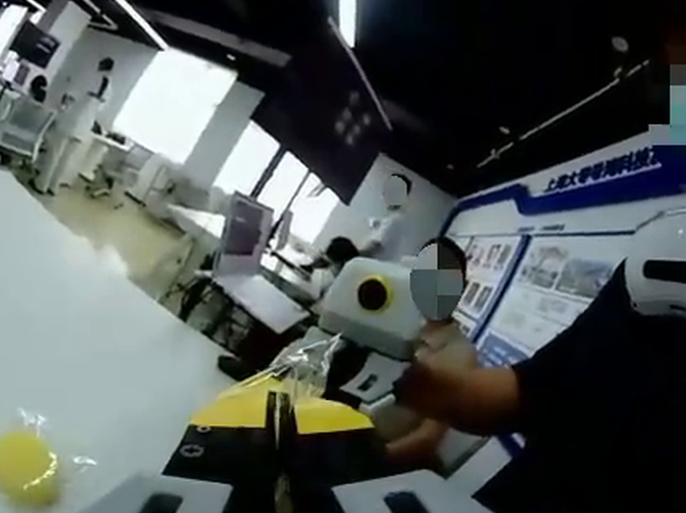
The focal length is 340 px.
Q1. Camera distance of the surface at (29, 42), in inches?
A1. The surface at (29, 42) sits about 65 inches away.

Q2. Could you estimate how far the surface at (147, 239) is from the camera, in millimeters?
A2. Roughly 3524 millimeters.

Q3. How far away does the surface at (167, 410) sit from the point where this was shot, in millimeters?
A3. That's 446 millimeters.

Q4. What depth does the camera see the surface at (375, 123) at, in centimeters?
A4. About 110 centimeters.

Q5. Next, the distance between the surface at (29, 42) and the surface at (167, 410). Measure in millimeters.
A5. Around 3566 millimeters.

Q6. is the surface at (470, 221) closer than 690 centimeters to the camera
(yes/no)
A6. Yes.

